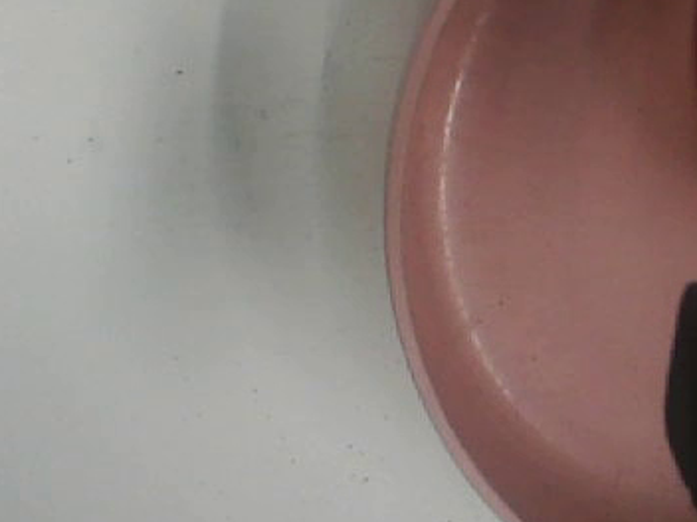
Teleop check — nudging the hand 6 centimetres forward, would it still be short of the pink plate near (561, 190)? Yes
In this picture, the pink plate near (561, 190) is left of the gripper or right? Right
